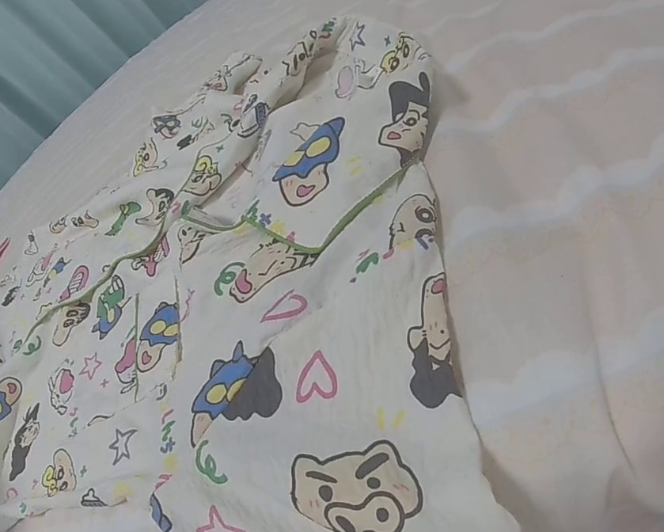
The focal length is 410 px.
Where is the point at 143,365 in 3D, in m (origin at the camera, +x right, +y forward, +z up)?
(-0.118, 0.235, -0.057)

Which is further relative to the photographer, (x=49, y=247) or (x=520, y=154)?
(x=49, y=247)

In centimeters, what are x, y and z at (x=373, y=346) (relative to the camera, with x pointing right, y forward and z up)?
(1.7, 16.6, -3.2)

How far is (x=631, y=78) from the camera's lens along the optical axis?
0.667 ft

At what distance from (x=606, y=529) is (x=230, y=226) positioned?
25.3 centimetres

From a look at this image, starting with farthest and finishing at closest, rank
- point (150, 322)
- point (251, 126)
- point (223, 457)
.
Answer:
point (251, 126), point (150, 322), point (223, 457)

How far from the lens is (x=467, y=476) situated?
0.120m

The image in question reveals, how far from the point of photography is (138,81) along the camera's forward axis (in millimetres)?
825

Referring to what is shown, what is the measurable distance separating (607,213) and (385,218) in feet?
0.332

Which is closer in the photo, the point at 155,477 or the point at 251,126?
the point at 155,477

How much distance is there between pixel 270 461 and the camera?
153mm

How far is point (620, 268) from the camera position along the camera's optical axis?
14.6cm

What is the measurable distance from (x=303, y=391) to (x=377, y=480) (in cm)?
5.3

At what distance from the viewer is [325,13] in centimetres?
47.1

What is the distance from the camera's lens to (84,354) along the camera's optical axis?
285 mm

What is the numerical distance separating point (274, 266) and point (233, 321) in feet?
0.116

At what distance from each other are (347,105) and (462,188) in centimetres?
8.5

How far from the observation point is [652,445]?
0.112 metres

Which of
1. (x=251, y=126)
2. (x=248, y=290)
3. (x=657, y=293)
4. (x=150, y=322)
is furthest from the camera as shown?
(x=251, y=126)

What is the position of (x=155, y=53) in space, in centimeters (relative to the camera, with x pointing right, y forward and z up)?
(-42.6, 96.7, 54.9)

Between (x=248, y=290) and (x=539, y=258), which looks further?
(x=248, y=290)

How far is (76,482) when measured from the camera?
210 mm

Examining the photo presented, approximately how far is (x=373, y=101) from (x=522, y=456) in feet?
0.637
